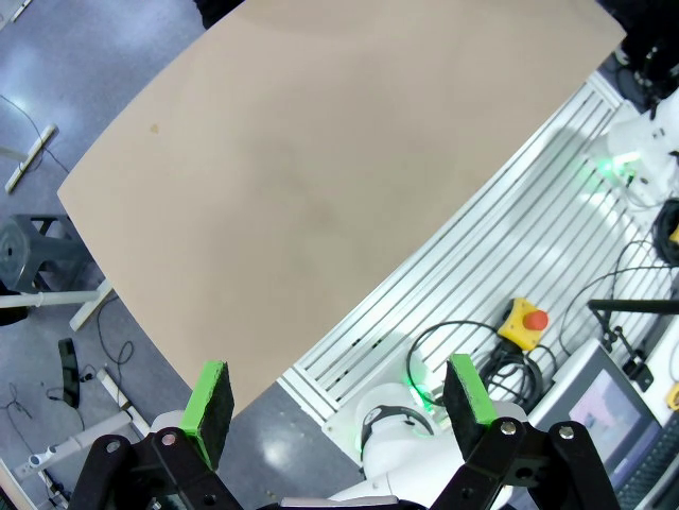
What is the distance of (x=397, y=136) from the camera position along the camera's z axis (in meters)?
0.62

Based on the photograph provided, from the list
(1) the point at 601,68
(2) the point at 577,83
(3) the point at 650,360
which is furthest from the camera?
(1) the point at 601,68

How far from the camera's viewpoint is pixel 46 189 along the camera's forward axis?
1.63m

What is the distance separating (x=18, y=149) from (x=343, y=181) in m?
2.27

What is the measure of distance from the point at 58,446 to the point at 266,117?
4.340 ft

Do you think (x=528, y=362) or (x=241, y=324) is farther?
(x=528, y=362)

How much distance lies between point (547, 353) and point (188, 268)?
0.73 metres

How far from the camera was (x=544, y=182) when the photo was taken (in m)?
0.73

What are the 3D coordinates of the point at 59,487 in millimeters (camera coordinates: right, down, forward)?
(-1645, 1328, 1551)

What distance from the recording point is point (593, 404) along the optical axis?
0.64 metres

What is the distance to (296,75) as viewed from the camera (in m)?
0.63

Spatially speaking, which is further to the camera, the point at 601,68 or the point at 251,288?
the point at 601,68

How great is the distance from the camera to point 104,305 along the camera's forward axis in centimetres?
155.9

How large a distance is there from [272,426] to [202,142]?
48.45 inches

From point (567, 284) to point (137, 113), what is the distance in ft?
3.12

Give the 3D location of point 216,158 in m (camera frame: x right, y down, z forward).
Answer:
(-0.213, -0.180, 0.636)

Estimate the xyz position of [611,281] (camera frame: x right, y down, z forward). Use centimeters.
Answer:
(61.2, 4.2, 71.1)

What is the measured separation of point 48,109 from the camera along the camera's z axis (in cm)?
166.2

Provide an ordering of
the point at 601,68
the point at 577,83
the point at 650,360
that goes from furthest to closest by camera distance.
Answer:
the point at 601,68, the point at 650,360, the point at 577,83

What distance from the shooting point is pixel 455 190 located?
60.6 centimetres

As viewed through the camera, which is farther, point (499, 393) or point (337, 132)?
point (499, 393)

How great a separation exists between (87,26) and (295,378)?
240.8 centimetres

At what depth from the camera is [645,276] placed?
2.309 feet
